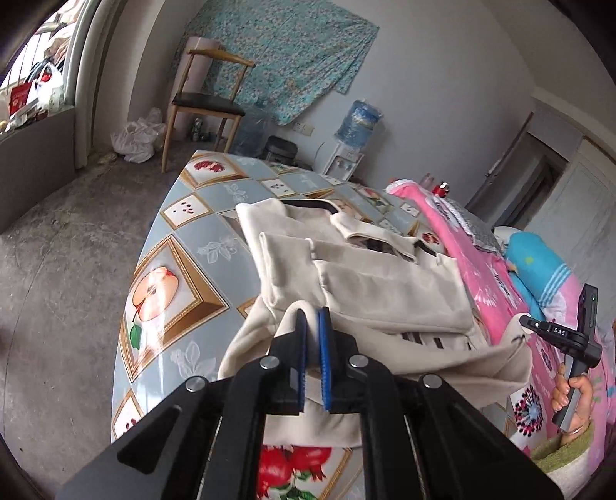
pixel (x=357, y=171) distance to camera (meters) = 2.141
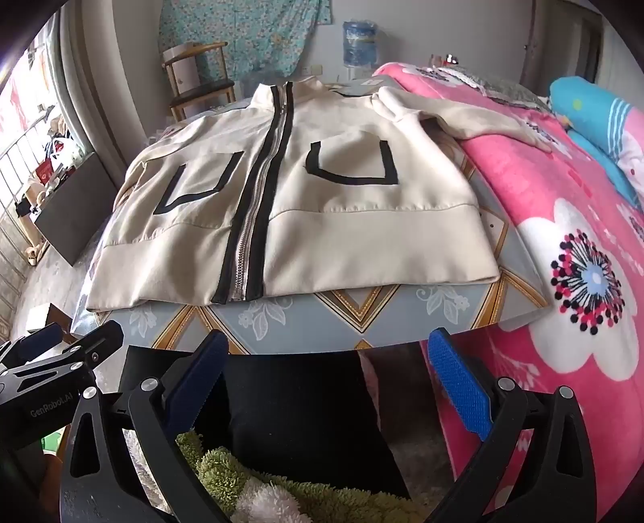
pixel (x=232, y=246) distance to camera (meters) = 0.234
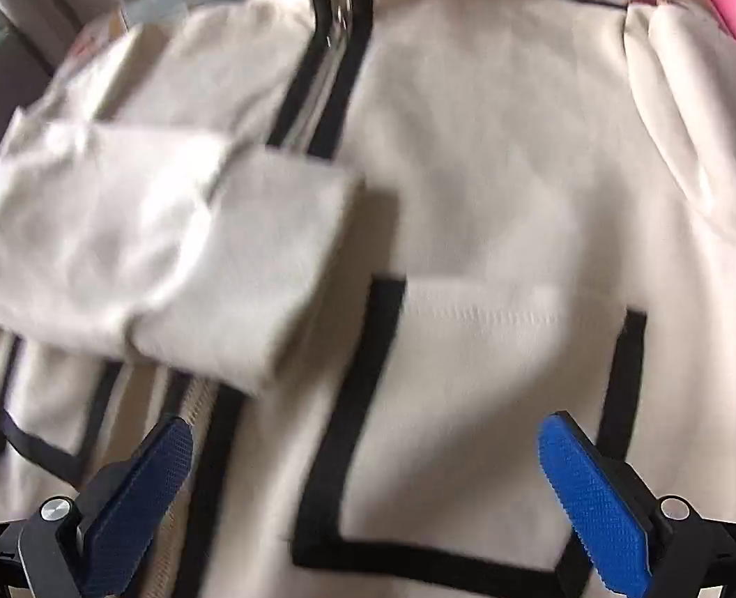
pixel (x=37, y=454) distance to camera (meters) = 0.169
